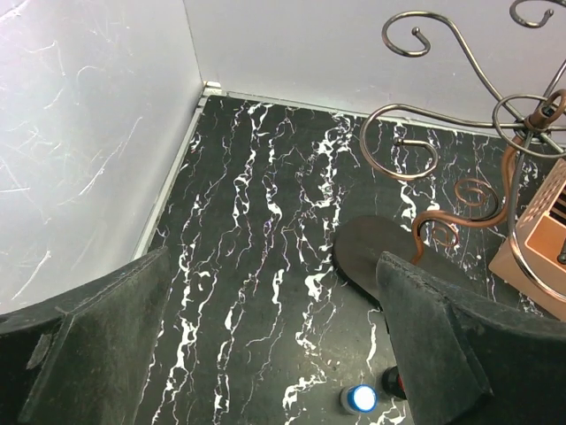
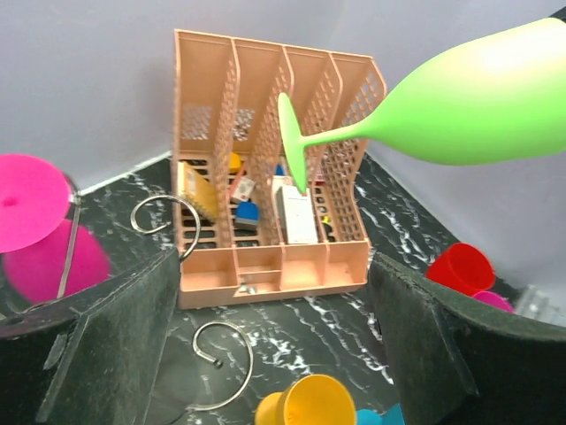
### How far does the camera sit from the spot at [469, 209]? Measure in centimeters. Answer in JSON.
{"result_cm": 80.7}

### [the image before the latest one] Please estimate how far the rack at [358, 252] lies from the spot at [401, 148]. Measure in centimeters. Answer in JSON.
{"result_cm": 23.8}

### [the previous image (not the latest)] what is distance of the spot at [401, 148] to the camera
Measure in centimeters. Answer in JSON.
{"result_cm": 63.0}

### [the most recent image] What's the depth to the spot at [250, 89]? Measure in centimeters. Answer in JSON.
{"result_cm": 59.8}

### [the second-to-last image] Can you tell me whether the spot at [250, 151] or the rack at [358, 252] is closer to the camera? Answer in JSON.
{"result": "rack at [358, 252]"}

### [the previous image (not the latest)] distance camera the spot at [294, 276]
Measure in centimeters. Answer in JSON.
{"result_cm": 51.1}

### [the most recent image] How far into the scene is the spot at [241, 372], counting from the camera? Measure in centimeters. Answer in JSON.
{"result_cm": 53.3}

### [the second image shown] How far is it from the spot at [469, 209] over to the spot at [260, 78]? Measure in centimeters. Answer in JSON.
{"result_cm": 57.2}

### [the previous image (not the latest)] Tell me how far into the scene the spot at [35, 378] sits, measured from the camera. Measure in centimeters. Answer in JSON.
{"result_cm": 6.6}

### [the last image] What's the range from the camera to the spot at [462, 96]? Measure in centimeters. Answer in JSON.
{"result_cm": 19.8}

